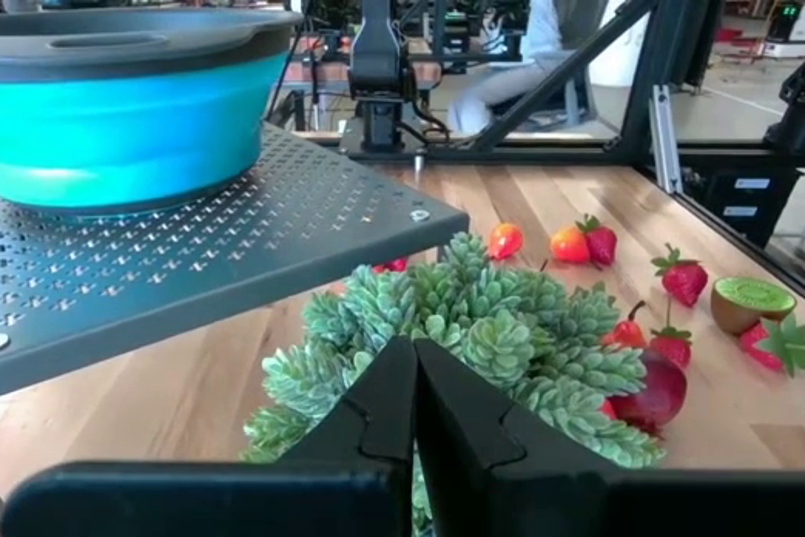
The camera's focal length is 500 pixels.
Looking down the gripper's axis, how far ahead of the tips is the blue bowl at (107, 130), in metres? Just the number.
0.121
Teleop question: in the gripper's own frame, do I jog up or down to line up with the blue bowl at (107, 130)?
up
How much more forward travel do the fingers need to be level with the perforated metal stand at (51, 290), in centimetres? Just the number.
8.3
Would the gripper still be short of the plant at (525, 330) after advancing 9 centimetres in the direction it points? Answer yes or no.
No.
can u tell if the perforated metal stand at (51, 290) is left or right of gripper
left
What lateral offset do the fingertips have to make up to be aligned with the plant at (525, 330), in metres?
0.036 to the right
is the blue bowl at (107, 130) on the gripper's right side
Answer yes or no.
No.
